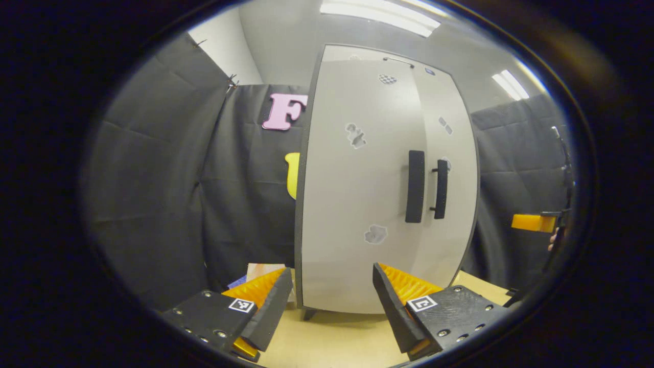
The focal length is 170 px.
point (240, 275) range from camera	28.2 inches
